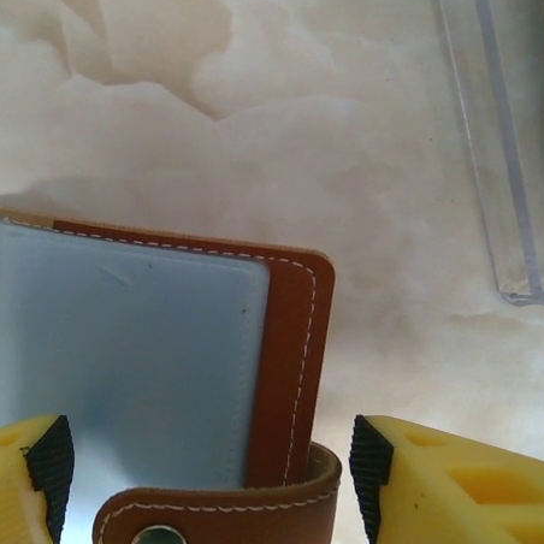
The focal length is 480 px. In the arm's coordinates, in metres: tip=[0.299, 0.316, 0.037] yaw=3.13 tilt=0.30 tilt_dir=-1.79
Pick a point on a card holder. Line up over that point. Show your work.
Card holder: at (175, 346)
Where the gripper would land: (214, 439)
Offset right in the image ≈ -0.007 m
Offset up in the image ≈ 0.019 m
Image right, in the arm's axes = (cos(yaw), sin(yaw)) = (cos(3.13), sin(3.13)) = (-1.000, 0.012)
Image up, in the arm's axes = (-sin(yaw), cos(yaw)) = (-0.012, -1.000)
Move = offset right * image right + offset up * image up = -0.007 * (-1.000, 0.012) + 0.019 * (-0.012, -1.000) = (0.007, -0.019) m
New position = tip + move = (0.299, 0.316) + (0.007, -0.019) = (0.306, 0.297) m
Length of the move = sqrt(0.007^2 + (-0.019)^2) = 0.02025 m
Lined up already (within 0.02 m)? 0.02025 >= 0.02, so no
